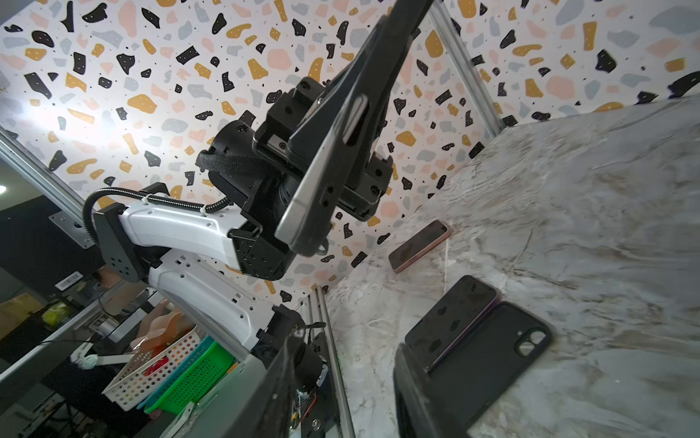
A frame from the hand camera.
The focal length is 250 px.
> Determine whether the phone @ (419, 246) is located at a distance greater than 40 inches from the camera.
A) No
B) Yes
A
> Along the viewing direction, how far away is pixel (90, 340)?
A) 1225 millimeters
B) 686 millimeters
B
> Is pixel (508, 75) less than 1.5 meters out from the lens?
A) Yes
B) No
A
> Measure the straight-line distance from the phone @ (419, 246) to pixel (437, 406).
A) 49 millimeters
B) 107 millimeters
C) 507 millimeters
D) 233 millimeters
C
